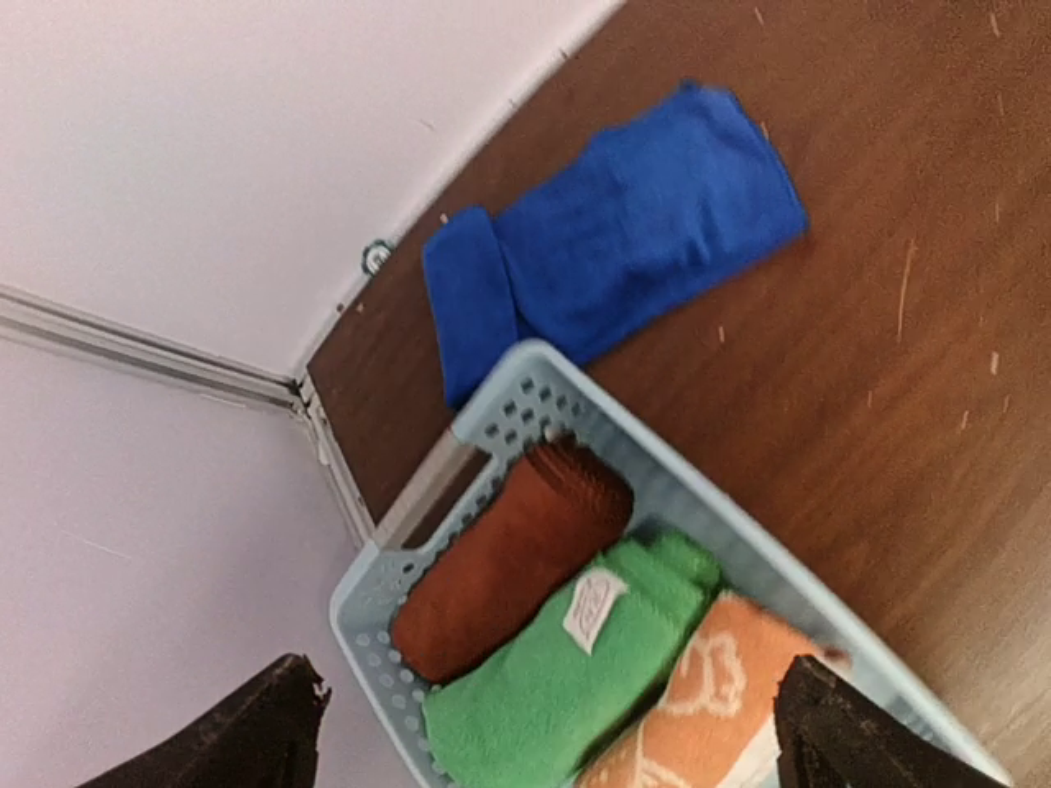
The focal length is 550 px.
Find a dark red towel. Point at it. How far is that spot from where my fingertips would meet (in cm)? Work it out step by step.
Where the fingertips would meet: at (545, 696), depth ≈ 9.3 cm
Dark red towel: at (560, 509), depth ≈ 26.2 cm
Ahead = object depth - fingertip depth = 26.2 - 9.3 = 16.9 cm
Right of the fingertips ≈ 0.9 cm
Down from the fingertips ≈ -0.5 cm
Straight-line distance = √(ahead² + right² + down²) = √(16.9² + 0.9² + (-0.5)²) = 16.9 cm
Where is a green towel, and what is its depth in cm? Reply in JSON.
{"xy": [516, 723], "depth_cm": 23.3}
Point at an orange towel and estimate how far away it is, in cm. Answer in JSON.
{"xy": [706, 737], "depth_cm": 18.0}
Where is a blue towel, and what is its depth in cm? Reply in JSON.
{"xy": [677, 197], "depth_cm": 31.2}
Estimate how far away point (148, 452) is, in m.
0.362
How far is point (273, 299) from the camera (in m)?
0.486
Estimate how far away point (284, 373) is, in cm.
55.2
